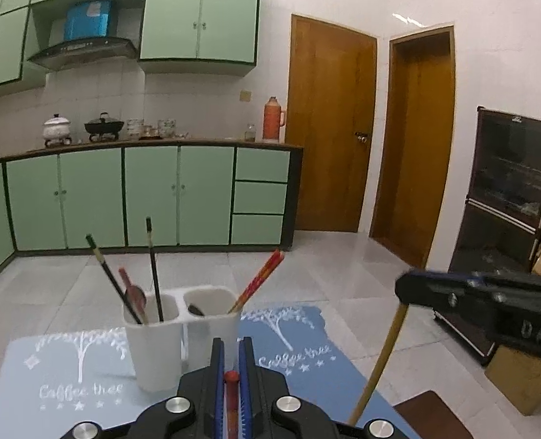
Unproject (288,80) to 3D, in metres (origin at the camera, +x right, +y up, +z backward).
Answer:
(0.185, 1.204, -2.396)

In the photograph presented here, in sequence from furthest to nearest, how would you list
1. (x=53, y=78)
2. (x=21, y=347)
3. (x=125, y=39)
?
(x=53, y=78) > (x=125, y=39) > (x=21, y=347)

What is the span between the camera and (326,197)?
9.228 ft

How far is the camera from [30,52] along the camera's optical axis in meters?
1.434

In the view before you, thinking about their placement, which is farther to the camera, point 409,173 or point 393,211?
point 393,211

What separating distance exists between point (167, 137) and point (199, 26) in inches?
32.54

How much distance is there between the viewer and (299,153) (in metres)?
2.039

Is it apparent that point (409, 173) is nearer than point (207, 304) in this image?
No

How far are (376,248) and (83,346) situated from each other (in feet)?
8.370

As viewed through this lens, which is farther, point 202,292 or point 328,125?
point 328,125

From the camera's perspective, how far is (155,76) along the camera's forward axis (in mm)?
2090

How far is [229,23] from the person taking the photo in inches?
68.22

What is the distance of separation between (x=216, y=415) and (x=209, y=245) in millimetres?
2044

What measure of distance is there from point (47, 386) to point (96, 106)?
2.344 meters

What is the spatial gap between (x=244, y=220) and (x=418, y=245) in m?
1.558

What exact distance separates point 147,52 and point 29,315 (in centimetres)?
174.6

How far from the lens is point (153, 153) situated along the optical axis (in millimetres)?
1784

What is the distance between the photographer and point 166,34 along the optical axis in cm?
164.7

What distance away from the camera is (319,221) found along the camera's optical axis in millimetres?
2867

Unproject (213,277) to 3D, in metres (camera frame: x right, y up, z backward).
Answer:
(-0.338, -0.343, -1.743)

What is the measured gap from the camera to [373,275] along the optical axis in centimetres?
203.0

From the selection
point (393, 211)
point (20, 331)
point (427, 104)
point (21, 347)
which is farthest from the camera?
point (393, 211)

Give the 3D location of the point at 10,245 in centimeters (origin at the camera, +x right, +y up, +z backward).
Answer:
(-185.8, -10.2, -155.1)
